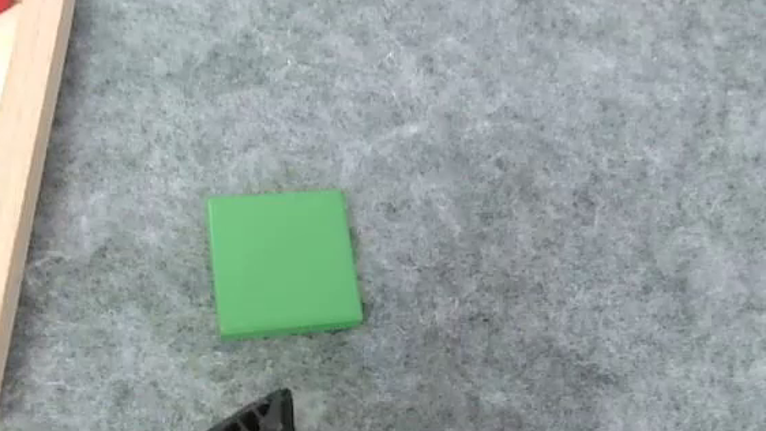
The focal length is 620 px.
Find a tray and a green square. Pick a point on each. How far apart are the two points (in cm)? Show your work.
Tray: pixel (4, 218), depth ≈ 14.5 cm
Green square: pixel (285, 263), depth ≈ 15.6 cm
Offset in the image plane ≈ 6.6 cm
Depth offset = 15.6 - 14.5 = 1.1 cm
Distance = sqrt(offset in the image plane^2 + depth offset^2) = sqrt(6.6^2 + 1.1^2) = 6.7 cm
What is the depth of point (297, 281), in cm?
15.5
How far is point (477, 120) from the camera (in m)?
0.187
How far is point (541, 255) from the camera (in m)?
0.179
